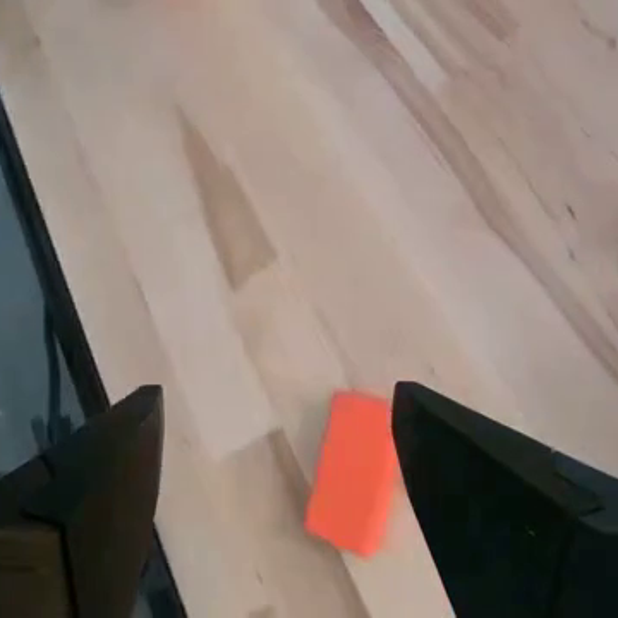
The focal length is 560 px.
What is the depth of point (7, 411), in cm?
174.5
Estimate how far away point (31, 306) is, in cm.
36.4
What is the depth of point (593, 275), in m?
0.20
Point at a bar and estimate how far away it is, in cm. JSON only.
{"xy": [354, 472], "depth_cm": 22.3}
